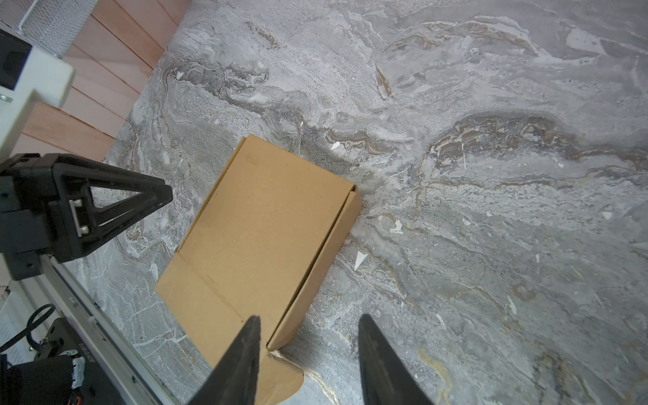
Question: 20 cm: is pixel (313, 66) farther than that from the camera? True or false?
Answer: True.

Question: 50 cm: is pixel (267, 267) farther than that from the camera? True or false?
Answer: False.

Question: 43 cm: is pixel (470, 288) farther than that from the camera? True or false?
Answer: False.

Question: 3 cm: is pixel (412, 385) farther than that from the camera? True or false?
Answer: True.

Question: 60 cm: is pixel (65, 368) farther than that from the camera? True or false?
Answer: False.

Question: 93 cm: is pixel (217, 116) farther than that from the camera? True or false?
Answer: False.

